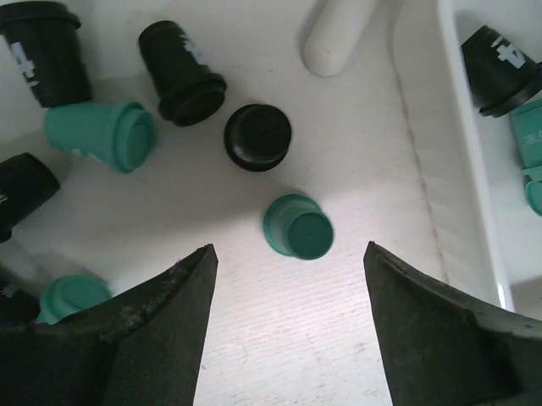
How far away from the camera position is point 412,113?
0.609ft

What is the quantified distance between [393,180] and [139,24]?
0.166 metres

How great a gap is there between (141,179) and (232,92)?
0.229 ft

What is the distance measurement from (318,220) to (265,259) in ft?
0.179

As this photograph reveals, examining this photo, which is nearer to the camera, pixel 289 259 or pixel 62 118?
pixel 62 118

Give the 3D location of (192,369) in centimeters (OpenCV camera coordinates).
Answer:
(-2.6, 5.5, 11.0)

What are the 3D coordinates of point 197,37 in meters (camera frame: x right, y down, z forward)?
(-0.040, -0.090, 0.177)

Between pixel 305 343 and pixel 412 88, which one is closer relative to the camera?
pixel 412 88

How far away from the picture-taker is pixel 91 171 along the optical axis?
0.592ft

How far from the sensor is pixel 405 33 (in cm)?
16.7

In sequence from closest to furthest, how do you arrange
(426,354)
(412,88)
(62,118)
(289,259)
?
(426,354) < (62,118) < (412,88) < (289,259)

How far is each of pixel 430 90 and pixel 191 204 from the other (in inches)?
5.34

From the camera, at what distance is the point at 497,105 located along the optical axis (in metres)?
0.176

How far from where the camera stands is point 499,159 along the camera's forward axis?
0.201 meters

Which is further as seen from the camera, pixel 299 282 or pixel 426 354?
pixel 299 282

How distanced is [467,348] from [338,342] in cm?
15.3

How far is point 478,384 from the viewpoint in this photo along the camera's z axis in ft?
0.211

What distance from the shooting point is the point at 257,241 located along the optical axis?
0.195 m

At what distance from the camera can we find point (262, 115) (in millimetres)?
147

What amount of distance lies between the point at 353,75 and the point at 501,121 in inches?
3.76

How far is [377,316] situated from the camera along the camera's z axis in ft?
0.403

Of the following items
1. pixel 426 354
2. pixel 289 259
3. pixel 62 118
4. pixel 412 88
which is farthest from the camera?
pixel 289 259

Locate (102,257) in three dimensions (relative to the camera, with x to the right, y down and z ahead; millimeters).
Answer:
(-96, 30, 188)
